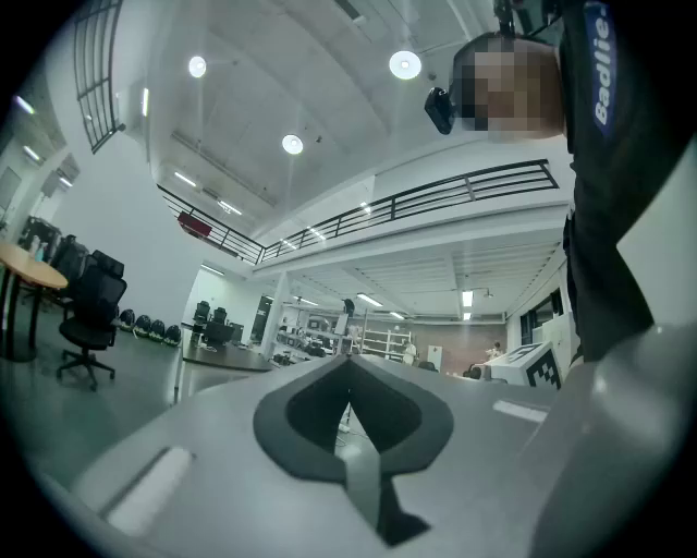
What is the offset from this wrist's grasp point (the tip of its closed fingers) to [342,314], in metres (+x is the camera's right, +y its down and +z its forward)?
(-0.084, 0.528, 2.323)

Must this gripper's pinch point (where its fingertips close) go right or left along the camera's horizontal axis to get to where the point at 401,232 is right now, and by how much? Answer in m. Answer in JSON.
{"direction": "right", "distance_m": 0.743}

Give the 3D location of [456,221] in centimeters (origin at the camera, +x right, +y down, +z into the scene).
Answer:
(132.1, -65.6, 172.1)

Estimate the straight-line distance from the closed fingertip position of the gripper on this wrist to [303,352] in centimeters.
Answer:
292.6

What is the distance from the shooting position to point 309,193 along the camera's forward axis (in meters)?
4.69

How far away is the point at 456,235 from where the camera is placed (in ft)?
5.52

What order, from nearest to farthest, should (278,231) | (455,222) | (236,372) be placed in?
(236,372)
(455,222)
(278,231)

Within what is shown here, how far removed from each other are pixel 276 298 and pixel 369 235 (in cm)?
254.8

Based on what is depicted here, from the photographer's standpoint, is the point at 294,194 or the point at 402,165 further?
the point at 294,194

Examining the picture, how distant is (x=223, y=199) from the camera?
483.2 cm

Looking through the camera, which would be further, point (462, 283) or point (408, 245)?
point (462, 283)

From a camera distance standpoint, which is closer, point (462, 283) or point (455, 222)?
point (455, 222)

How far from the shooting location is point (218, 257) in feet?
14.68

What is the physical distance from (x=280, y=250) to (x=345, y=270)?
8.389 ft

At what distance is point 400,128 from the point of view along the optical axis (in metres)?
2.83

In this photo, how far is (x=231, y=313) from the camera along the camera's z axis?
5.03 metres

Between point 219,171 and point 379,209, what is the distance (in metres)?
5.32

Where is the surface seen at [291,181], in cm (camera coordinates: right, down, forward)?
(-174.1, -293.4, 454.1)

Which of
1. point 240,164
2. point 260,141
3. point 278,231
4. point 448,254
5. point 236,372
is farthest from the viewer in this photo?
point 278,231

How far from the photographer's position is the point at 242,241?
514.0cm

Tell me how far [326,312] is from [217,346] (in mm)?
1737

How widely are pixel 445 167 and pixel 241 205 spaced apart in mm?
6566

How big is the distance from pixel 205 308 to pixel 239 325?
129.2 centimetres

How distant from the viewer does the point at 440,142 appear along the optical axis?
2.60 metres

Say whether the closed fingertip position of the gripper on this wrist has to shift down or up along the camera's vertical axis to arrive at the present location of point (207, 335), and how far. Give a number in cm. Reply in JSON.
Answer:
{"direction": "down", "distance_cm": 57.1}

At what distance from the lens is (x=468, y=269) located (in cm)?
244.0

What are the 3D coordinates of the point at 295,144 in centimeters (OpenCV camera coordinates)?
(-121.5, -309.1, 315.2)
